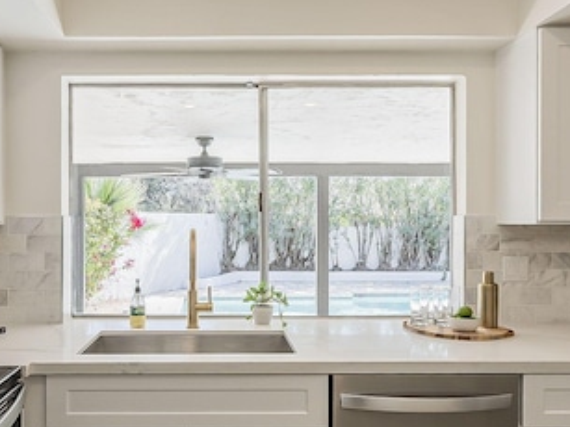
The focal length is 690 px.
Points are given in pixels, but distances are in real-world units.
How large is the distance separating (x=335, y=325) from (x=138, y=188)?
103 cm

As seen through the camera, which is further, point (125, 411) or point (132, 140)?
point (132, 140)

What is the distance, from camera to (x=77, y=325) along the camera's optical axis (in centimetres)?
268

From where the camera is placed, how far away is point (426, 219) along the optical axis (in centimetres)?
306

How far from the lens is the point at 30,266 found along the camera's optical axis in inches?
108

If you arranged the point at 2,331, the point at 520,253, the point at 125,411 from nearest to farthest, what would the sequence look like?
the point at 125,411, the point at 2,331, the point at 520,253

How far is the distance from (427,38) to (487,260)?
3.08 feet

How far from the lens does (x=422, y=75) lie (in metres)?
2.90

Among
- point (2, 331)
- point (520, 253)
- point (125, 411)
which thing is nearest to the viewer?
point (125, 411)

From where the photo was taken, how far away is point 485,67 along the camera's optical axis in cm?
292

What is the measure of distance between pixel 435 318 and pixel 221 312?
89 centimetres

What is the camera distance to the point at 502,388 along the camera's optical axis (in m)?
2.12

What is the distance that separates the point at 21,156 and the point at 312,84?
4.15ft

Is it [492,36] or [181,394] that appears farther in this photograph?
[492,36]

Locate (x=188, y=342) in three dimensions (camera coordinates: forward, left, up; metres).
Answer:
(2.64, 0.38, -0.50)

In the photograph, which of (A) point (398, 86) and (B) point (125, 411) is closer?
(B) point (125, 411)

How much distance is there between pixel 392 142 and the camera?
3.06 m

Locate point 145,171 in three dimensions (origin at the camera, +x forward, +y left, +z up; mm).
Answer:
(2970, 608, 181)

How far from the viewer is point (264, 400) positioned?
2070 mm

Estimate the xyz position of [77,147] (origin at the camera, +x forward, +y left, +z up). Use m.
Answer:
(2.95, 0.90, 0.29)

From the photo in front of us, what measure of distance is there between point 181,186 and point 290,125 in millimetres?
547

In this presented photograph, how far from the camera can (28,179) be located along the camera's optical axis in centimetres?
276

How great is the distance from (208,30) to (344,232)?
1.05 metres
